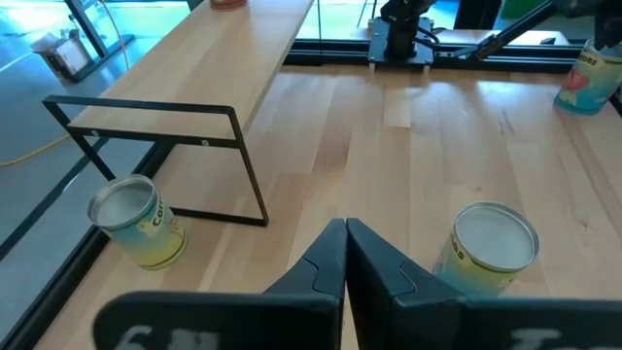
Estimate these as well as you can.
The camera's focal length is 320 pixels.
Looking at a transparency of this image from its reverse side, is the blue-labelled can located at (130, 213) to the right or left? Format: JSON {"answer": "right"}
The yellowish can located at (491, 248) is not as close as the blue-labelled can located at (130, 213) to which side edge of the photo, left or right? Format: JSON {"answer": "left"}
